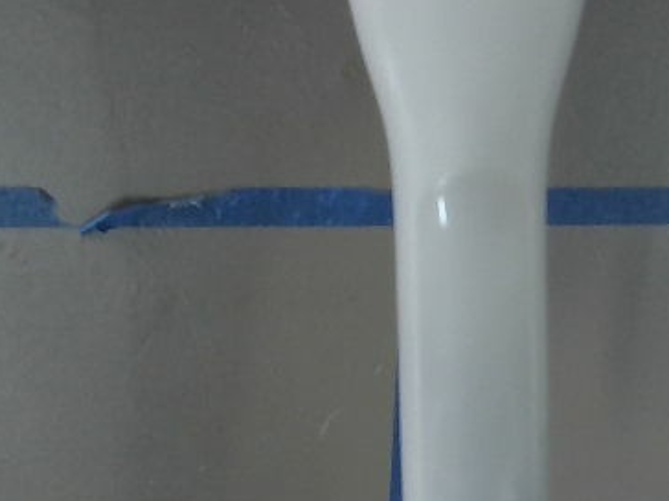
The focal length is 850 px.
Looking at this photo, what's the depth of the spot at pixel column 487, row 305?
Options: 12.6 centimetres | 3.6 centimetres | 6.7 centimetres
12.6 centimetres
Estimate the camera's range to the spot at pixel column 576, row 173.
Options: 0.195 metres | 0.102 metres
0.195 metres
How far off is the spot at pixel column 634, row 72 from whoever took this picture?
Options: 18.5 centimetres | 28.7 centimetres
18.5 centimetres
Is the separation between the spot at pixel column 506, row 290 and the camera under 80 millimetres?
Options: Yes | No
No
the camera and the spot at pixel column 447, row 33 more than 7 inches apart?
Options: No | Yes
No
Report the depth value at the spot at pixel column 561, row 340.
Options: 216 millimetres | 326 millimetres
216 millimetres
